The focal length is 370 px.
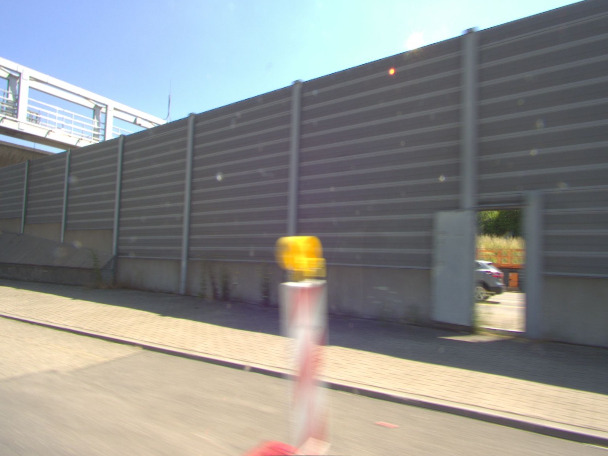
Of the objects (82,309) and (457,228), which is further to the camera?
(82,309)

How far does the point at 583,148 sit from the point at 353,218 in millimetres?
4176

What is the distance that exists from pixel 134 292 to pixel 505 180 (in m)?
11.2

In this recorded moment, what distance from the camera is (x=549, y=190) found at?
6.19 meters

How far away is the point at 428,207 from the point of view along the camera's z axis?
7.27 meters

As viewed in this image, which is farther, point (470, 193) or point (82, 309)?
point (82, 309)

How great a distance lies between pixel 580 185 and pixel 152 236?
1145 cm

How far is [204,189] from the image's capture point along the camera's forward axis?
11.1 m

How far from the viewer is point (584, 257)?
5830 mm

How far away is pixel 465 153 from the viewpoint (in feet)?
22.6

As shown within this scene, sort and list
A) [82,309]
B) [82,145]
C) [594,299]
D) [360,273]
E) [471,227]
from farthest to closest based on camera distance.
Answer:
1. [82,145]
2. [82,309]
3. [360,273]
4. [471,227]
5. [594,299]

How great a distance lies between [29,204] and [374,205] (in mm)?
17862

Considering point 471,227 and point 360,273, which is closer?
point 471,227

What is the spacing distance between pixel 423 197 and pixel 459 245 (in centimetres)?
117

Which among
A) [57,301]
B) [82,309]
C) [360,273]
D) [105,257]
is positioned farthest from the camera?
[105,257]

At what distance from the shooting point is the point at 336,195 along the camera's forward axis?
27.8 ft

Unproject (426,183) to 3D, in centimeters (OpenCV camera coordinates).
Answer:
(239, -83, 734)

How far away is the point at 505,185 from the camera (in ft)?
21.5

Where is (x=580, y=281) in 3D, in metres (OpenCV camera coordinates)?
(4.28, 0.80, 5.78)

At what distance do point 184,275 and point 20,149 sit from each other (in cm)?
2867

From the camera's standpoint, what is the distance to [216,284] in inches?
409

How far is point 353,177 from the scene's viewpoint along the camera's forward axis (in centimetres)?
827

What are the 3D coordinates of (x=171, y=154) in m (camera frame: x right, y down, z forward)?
(-4.31, -2.29, 12.15)
